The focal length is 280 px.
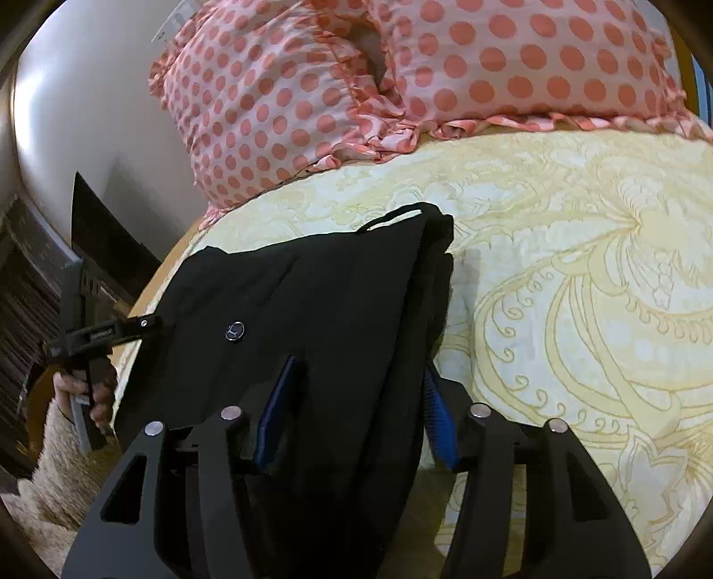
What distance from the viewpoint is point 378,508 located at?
7.6 cm

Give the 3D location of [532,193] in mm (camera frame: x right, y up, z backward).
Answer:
(126, 70, -159)

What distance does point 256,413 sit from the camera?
83 millimetres

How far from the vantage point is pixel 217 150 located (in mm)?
416

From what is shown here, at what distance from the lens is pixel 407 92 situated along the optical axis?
0.904ft

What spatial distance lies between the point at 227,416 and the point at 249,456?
0.017 metres

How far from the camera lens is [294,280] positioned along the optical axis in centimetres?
18.1

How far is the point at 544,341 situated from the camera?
102 mm

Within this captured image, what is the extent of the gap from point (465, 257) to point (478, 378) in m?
0.076

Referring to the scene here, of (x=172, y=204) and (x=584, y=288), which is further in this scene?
(x=172, y=204)

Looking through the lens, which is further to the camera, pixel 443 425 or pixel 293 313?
pixel 293 313

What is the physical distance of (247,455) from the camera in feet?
0.216

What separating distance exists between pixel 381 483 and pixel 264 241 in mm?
291

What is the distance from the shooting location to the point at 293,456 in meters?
0.096

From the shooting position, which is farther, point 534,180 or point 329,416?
point 534,180

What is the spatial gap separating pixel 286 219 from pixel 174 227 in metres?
0.866

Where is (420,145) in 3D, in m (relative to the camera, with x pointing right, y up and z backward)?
(0.074, 0.166, -0.279)

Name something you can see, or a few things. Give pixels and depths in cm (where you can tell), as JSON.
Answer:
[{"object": "fuzzy beige sleeve", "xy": [58, 454]}, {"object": "metal button", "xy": [234, 331], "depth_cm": 16.9}, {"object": "white wall", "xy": [80, 112]}]
